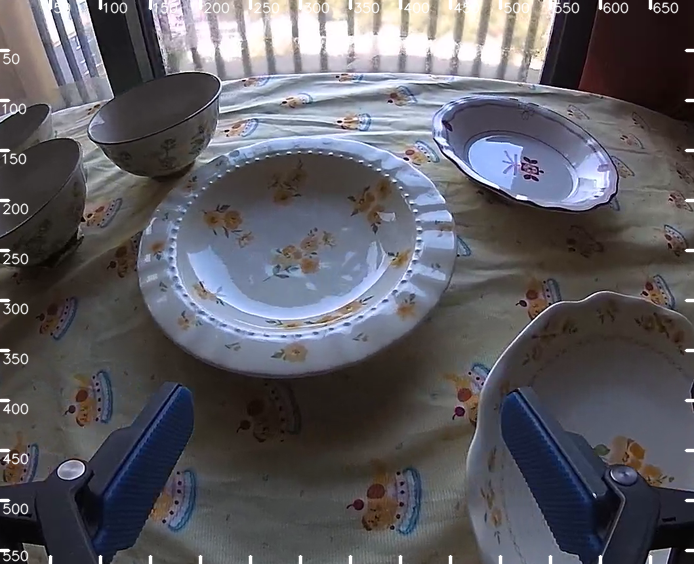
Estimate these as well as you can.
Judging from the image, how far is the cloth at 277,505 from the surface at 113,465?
12.9 centimeters

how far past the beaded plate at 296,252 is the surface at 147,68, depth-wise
29.6 centimeters

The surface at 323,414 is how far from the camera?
20.8 centimeters

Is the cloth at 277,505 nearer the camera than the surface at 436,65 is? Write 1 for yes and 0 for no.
1

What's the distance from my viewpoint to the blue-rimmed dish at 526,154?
34.2 centimeters

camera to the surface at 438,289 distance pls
21.7 centimeters

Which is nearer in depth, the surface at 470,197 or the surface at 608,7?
The surface at 470,197

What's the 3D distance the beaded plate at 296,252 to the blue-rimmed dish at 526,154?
23.8 centimeters

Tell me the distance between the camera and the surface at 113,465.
7.1 centimeters

